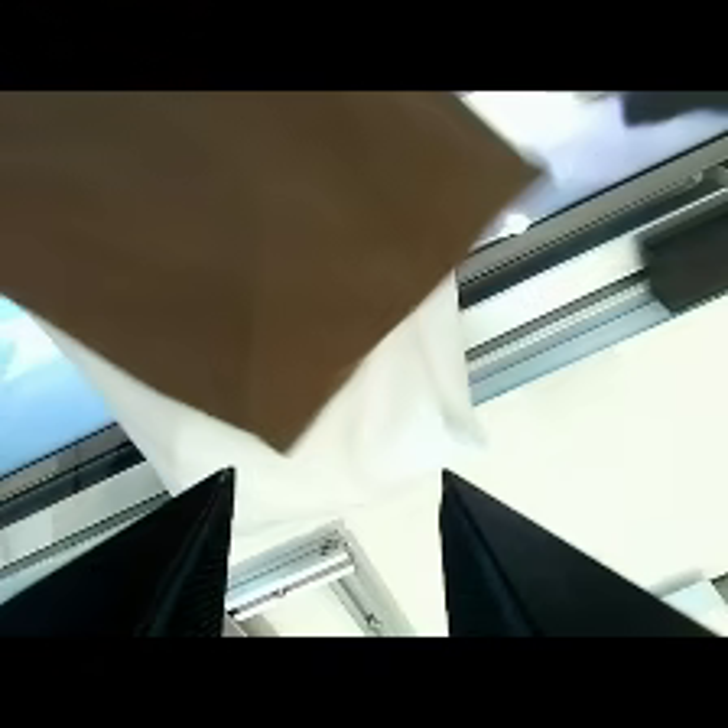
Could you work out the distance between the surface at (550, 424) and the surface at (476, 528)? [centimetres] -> 43.4 cm.
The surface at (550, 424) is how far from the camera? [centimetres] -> 54.5 cm.
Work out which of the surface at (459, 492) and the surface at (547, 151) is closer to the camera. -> The surface at (459, 492).
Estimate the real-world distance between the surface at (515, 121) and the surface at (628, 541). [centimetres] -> 38.3 cm.
